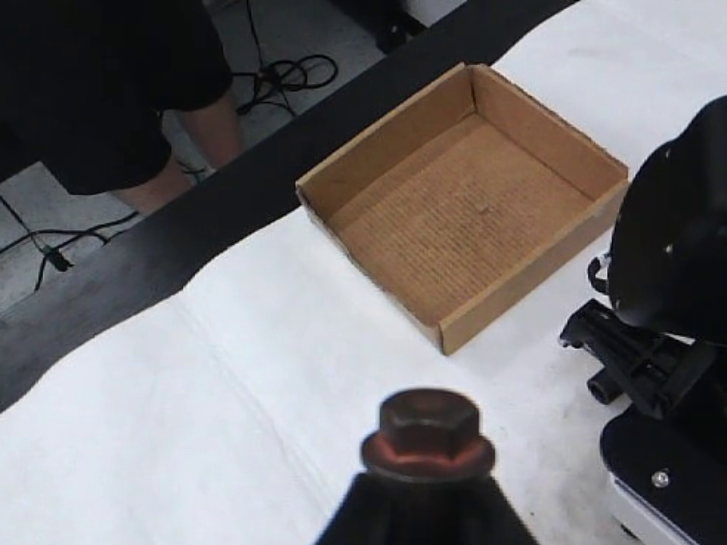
- Looking at the cardboard box, how wide is it in cm? Digits only.
= 16.3
- Please compute the straight-line distance between the bolt at pixel (426, 443) and the cardboard box at pixel (463, 192). I need it in cm. Digits only.
= 41.8
- Depth estimate for the cardboard box, please. I need it in cm. Digits only.
= 50.7
